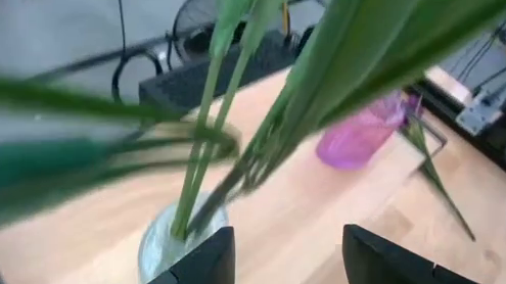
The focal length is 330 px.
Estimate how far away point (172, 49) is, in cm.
158.6
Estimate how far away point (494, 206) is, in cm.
59.6
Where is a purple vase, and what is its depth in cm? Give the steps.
Position in the image: (354, 138)
Edges: (322, 161), (404, 113)
Size in the image = sqrt((404 - 322)^2 + (161 - 113)^2) = 95 px
Real size ≈ 9.0 cm
Distance = focal length * real size / size in the image = 330 * 9.0 / 95 = 31.3 cm
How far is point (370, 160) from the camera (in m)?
0.368
